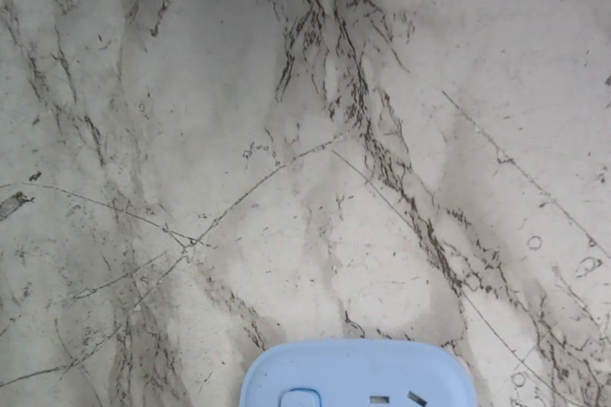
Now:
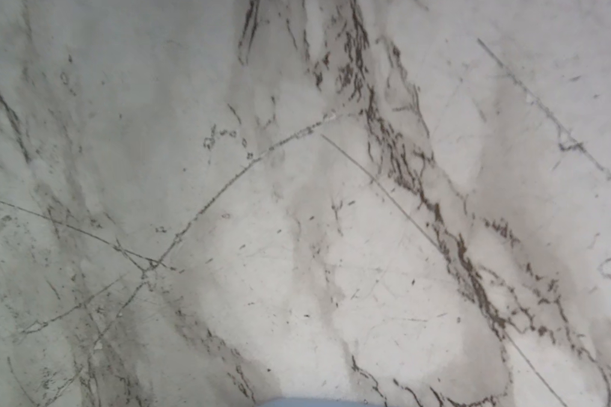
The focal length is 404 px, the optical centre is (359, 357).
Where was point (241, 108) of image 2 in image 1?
[274, 131]
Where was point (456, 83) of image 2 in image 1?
[427, 118]
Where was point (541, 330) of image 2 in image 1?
[487, 289]
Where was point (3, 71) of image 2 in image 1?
[94, 101]
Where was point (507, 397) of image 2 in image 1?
[463, 340]
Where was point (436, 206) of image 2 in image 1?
[412, 199]
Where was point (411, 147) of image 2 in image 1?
[395, 159]
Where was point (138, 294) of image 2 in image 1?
[177, 265]
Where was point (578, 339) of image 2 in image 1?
[514, 295]
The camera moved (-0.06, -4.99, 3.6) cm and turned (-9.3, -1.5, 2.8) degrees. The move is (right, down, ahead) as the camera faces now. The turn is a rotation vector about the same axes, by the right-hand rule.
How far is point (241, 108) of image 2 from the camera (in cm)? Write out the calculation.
Match in image 1: (274, 131)
Lens distortion: small, but non-square pixels can throw off triangulation
Estimated depth ≈ 14.4 cm
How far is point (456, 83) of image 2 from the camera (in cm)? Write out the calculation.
Match in image 1: (427, 118)
Lens distortion: small, but non-square pixels can throw off triangulation
Estimated depth ≈ 12.5 cm
